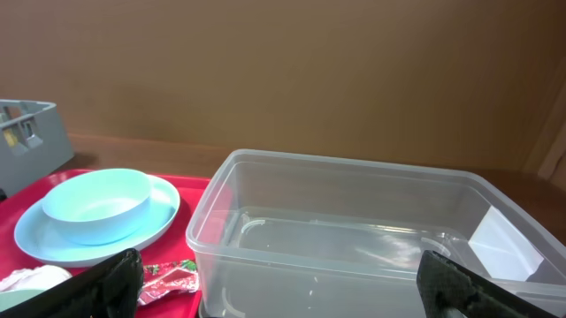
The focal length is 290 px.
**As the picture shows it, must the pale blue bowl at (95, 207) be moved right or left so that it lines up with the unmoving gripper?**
right

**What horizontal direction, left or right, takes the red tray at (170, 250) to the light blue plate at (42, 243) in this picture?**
left

